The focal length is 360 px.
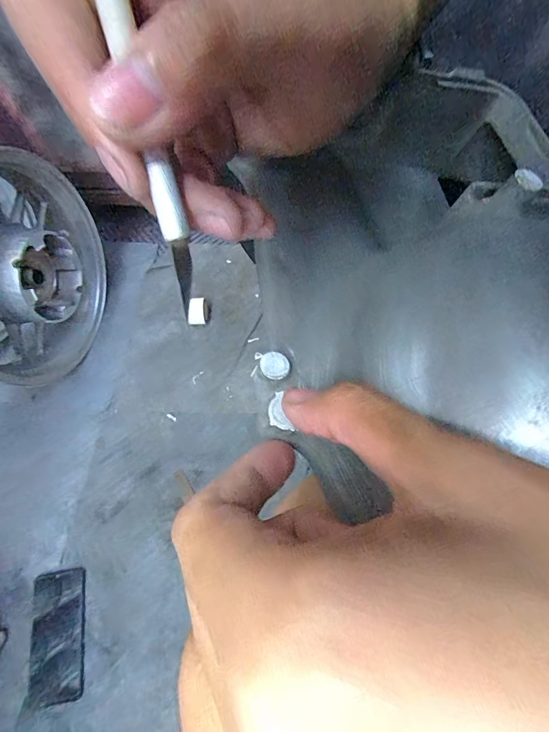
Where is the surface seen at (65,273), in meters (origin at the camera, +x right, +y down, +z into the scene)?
(-0.361, -0.160, 0.621)

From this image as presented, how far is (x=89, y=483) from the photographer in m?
0.619

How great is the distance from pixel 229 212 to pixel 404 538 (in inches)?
3.75

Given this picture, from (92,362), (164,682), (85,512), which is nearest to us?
(164,682)

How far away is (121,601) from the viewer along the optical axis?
0.548m

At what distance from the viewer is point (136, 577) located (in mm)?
562

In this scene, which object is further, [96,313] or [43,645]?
[96,313]

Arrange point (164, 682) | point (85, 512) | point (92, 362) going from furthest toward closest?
point (92, 362) > point (85, 512) > point (164, 682)

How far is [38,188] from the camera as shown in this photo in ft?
1.960

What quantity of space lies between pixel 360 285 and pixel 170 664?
0.616m

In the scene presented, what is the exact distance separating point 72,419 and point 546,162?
28.90 inches

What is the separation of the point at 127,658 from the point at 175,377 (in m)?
0.438

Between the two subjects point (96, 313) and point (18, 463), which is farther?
point (96, 313)

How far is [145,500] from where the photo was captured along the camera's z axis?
607 mm

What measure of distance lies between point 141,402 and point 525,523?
677 millimetres

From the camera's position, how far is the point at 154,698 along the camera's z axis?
1.654 feet

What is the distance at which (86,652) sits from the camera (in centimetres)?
52.8

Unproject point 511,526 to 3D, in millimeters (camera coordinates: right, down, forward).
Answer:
(41, 28, 62)

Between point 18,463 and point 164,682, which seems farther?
point 18,463

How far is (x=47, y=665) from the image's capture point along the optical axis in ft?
1.720

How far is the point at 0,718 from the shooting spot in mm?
489

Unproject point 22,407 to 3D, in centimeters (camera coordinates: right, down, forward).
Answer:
(-47.3, 7.8, 67.4)

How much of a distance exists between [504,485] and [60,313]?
26.84 inches
